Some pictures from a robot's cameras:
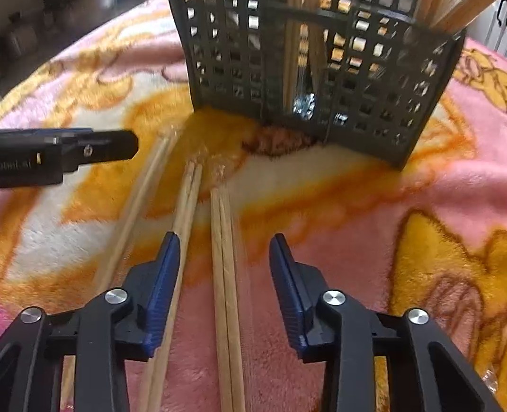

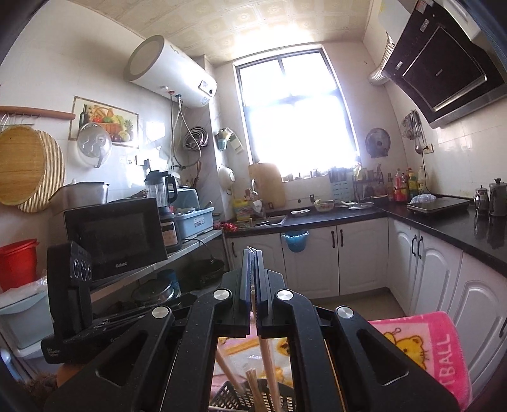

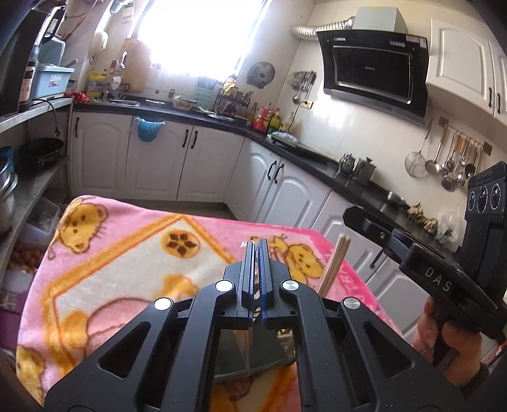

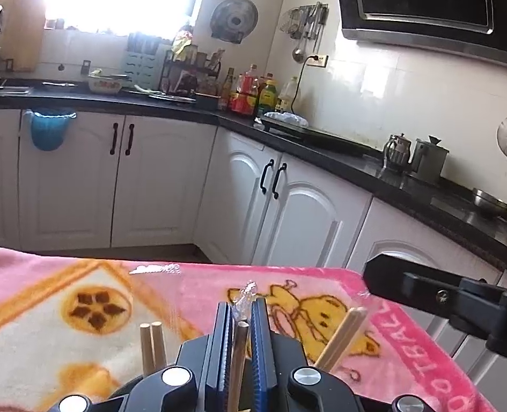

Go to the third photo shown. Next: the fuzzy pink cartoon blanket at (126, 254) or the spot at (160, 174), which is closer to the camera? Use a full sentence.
Measured from the camera, the closer of the fuzzy pink cartoon blanket at (126, 254) and the spot at (160, 174) is the fuzzy pink cartoon blanket at (126, 254).

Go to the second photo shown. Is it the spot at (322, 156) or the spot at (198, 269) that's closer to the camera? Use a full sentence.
The nearer to the camera, of the spot at (322, 156) and the spot at (198, 269), is the spot at (198, 269).

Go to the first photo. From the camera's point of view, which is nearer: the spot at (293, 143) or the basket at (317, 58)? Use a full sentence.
Comparing how far the spot at (293, 143) and the basket at (317, 58) are from the camera, the nearer is the basket at (317, 58).

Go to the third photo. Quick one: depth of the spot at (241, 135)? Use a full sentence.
From the look of it, the spot at (241, 135) is 139.7 centimeters from the camera.

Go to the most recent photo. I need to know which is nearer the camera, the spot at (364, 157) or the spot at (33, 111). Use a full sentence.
Of the spot at (364, 157) and the spot at (33, 111), the camera is closer to the spot at (33, 111).

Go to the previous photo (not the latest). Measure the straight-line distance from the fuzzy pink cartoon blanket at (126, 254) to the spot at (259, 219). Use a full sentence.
The segment joining the fuzzy pink cartoon blanket at (126, 254) and the spot at (259, 219) has a length of 100.7 centimeters.

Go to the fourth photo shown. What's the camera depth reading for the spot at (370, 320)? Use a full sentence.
The distance between the lens and the spot at (370, 320) is 49.3 centimeters.

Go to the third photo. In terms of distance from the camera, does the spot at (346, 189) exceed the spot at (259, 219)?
nope

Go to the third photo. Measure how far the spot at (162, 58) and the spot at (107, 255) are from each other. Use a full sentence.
The 3D distance between the spot at (162, 58) and the spot at (107, 255) comes to 173.2 centimeters.

